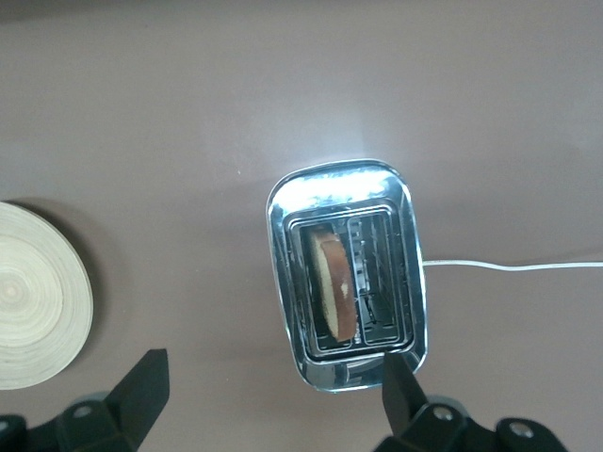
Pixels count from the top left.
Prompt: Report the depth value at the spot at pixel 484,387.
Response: Approximately 59.5 cm.

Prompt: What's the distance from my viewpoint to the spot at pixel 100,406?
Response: The depth is 11.4 cm.

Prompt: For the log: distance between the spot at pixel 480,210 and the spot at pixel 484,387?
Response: It's about 29.4 cm.

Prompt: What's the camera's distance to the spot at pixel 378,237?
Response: Roughly 39.9 cm.

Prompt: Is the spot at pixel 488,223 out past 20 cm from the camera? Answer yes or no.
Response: Yes.

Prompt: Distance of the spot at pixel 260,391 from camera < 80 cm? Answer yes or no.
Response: Yes.

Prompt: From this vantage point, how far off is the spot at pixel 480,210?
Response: 55.4 cm, roughly.

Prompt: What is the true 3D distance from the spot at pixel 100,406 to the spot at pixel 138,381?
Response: Looks like 1.3 cm.

